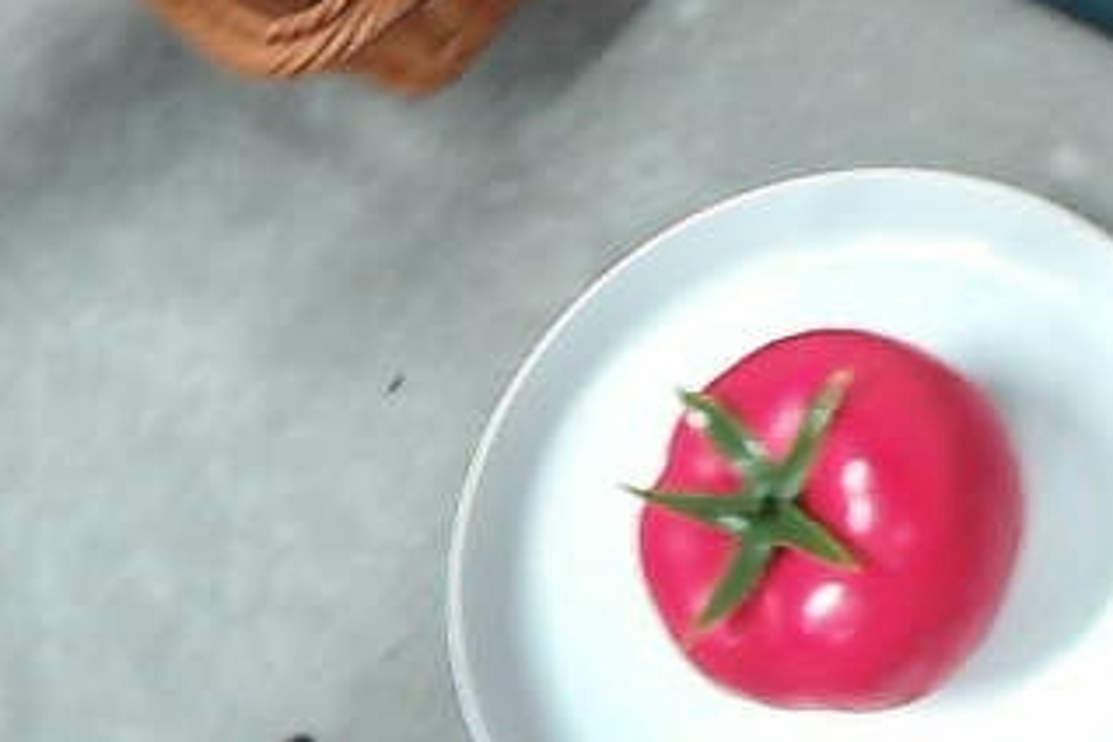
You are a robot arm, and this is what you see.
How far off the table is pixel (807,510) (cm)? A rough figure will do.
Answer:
Its height is 6 cm.
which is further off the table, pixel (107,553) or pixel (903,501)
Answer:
It's pixel (903,501).
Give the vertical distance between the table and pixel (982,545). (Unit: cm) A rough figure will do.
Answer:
It's 4 cm up.
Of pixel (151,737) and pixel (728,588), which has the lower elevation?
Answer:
It's pixel (151,737).
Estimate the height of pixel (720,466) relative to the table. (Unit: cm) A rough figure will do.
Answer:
It's 6 cm up.
